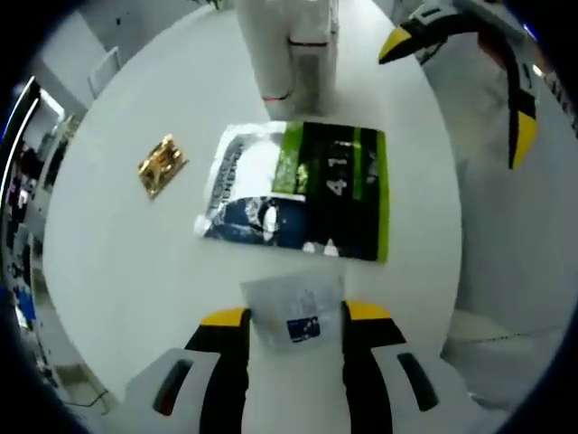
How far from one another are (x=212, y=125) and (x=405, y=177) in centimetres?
20.4

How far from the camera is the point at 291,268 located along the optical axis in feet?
0.453

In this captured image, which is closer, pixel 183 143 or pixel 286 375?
pixel 286 375

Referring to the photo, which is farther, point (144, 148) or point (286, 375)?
point (144, 148)

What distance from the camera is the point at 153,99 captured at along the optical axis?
0.753 ft

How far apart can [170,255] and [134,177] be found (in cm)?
13.1

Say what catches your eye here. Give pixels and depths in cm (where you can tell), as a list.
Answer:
- gold packet [162, 165]: 17.8 cm
- small clear sachet [293, 311]
- white table [117, 253]
- green-and-black sachet pack [297, 191]: 15.0 cm

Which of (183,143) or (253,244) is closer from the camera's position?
(253,244)

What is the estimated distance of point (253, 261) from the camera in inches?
5.60

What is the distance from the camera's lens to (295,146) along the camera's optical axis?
0.162 m

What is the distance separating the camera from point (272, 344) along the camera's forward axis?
121 mm

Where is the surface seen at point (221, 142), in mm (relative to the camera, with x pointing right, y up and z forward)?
(-72, 74, 175)

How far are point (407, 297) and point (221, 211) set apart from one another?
169mm

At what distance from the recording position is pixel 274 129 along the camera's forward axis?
0.170m

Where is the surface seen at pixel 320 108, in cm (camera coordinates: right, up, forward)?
(2.6, 10.4, 16.3)

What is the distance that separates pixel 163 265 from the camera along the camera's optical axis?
0.148 metres

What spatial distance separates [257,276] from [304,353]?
0.072 metres

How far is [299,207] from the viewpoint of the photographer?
0.147 m
